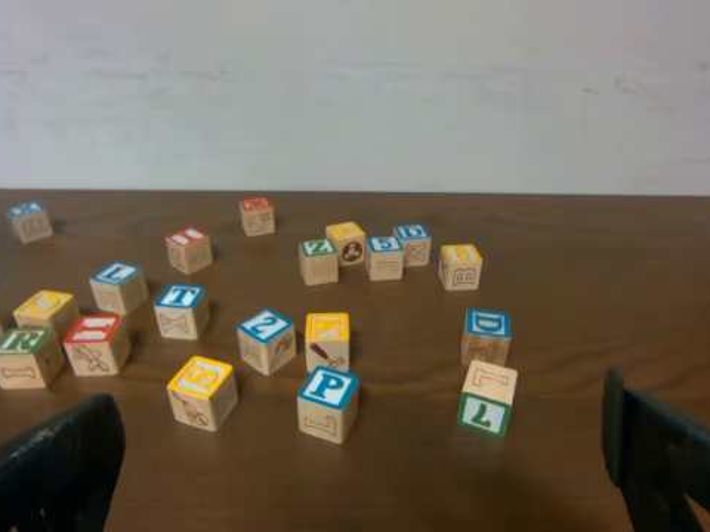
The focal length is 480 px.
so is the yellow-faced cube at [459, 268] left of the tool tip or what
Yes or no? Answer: No
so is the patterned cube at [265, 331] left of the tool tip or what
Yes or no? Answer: Yes
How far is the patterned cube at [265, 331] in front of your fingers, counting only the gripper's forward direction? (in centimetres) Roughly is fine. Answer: 21
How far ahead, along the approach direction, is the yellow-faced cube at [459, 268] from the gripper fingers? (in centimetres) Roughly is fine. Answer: 32
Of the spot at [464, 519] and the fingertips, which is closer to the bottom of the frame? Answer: The spot at [464, 519]
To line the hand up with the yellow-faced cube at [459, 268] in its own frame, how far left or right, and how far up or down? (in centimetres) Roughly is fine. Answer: 9 right and 11 down
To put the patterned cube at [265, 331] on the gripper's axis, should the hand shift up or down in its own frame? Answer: down
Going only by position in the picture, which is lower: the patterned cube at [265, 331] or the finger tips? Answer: The finger tips
